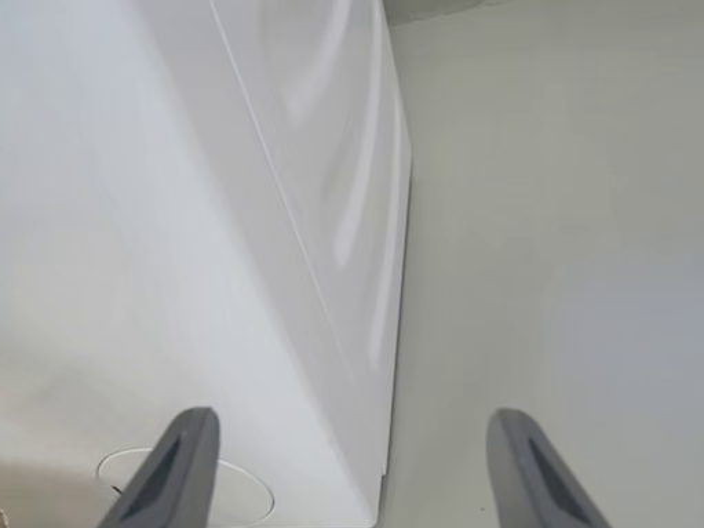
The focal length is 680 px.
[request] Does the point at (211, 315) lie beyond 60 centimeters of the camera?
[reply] No.
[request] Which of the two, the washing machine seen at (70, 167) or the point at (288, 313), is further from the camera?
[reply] Checking the washing machine seen at (70, 167) against the point at (288, 313), the farther from the camera turns out to be the point at (288, 313).
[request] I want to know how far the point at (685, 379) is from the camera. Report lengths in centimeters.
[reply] The point at (685, 379) appears at a camera distance of 45.7 centimeters.
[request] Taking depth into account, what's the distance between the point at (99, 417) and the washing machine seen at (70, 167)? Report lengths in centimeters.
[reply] The vector from the point at (99, 417) to the washing machine seen at (70, 167) has a length of 16.7 centimeters.
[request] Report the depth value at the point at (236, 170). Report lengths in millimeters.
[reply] The z-distance from the camera to the point at (236, 170) is 250 millimeters.
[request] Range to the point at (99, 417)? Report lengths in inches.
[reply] From the viewpoint of this photo, the point at (99, 417) is 13.6 inches away.
